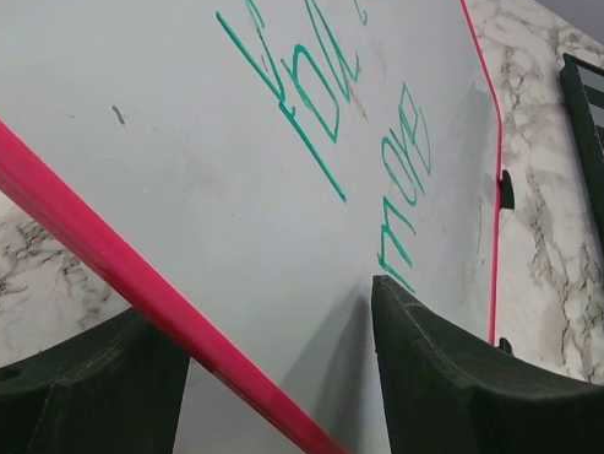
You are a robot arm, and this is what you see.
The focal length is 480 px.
(1) Is the spot at pixel (396, 360) in excess of 9 cm from the lens?
Solution: Yes.
(2) distance from camera to the spot at pixel (282, 395)?
Solution: I'd estimate 11.2 cm.
(3) Does the spot at pixel (85, 119) or the spot at pixel (593, 46) sit farther from the camera?
Solution: I'd go with the spot at pixel (593, 46).
(4) Let me know the depth of the spot at pixel (272, 412).
Solution: Approximately 11.0 cm.
(5) Distance of the spot at pixel (467, 114) from the lens?
Solution: 31.6 cm or so.
(6) Estimate how far the spot at pixel (85, 119) lies from the spot at pixel (593, 46) in the physical scene.
Solution: Around 74.4 cm.
(7) Could you estimate how far the spot at pixel (580, 360) is from the camera?
Solution: The depth is 32.4 cm.
